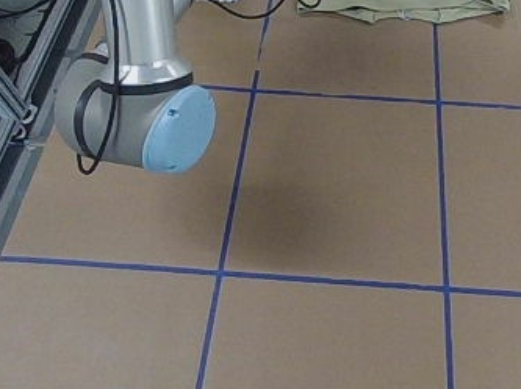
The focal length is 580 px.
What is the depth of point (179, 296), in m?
1.00
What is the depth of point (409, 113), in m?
1.22
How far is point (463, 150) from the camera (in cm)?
116.4
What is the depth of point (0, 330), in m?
0.96
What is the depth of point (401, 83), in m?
1.26
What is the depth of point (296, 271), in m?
1.02
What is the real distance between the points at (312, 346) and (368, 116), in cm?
47.3
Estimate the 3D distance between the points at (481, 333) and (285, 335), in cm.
32.5
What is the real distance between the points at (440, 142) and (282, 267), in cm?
40.6
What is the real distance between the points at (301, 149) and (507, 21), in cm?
60.2
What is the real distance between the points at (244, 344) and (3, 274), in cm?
44.9
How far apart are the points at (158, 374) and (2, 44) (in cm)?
179.7
